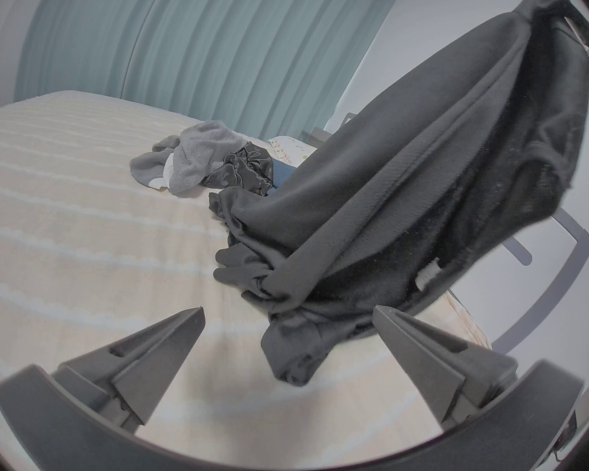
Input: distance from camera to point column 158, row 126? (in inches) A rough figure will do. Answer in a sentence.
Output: The distance between the lens and point column 158, row 126 is 21 in.
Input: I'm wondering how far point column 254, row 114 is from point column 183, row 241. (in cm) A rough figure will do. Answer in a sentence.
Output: A string stretched from point column 183, row 241 to point column 254, row 114 would measure 141 cm.
